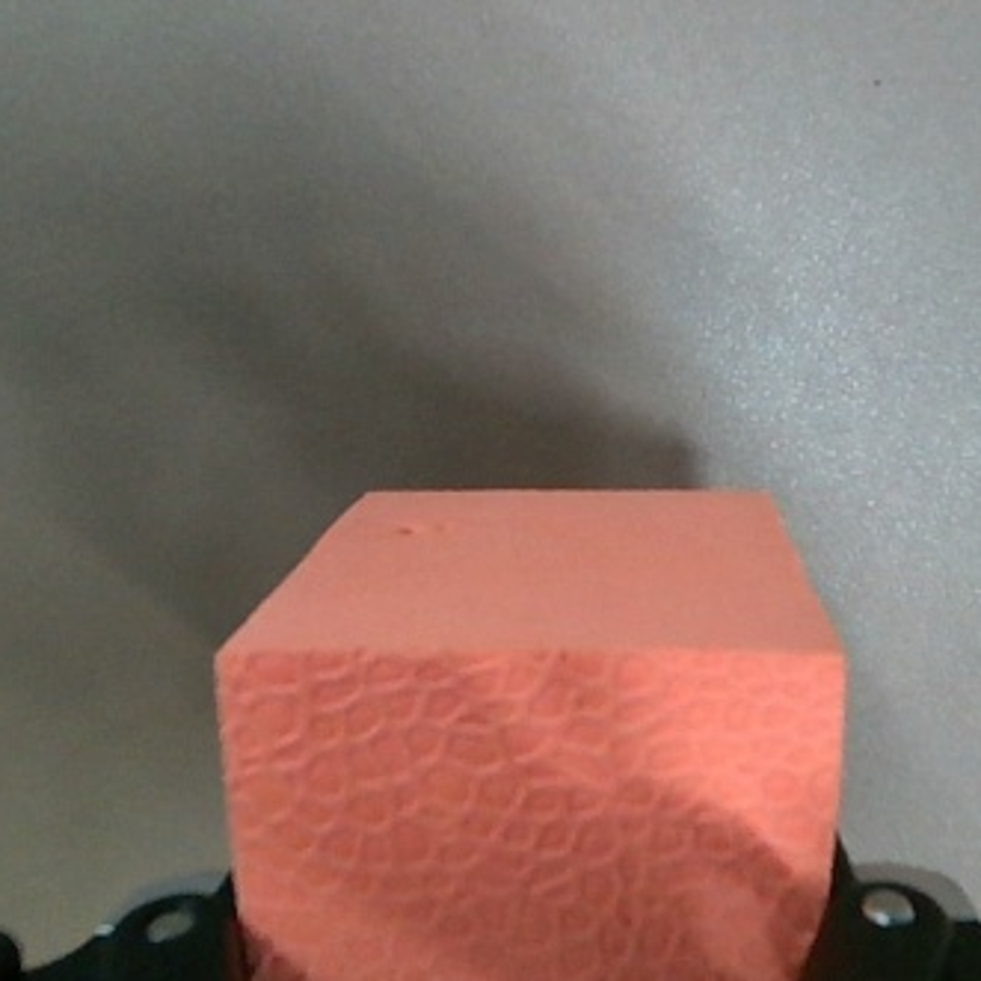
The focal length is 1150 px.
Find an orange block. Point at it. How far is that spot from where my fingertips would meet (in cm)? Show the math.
Where the fingertips would meet: pixel (560, 795), depth ≈ 16.4 cm
Orange block: pixel (531, 727), depth ≈ 10.5 cm
Forward = object depth - fingertip depth = 10.5 - 16.4 = -5.9 cm
Right of the fingertips ≈ 0.1 cm
Down from the fingertips ≈ -2.8 cm
Total distance = √(forward² + right² + down²) = √((-5.9)² + 0.1² + (-2.8)²) = 6.5 cm
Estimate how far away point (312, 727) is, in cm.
10.5
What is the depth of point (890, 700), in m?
0.194
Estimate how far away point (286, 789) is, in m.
0.106
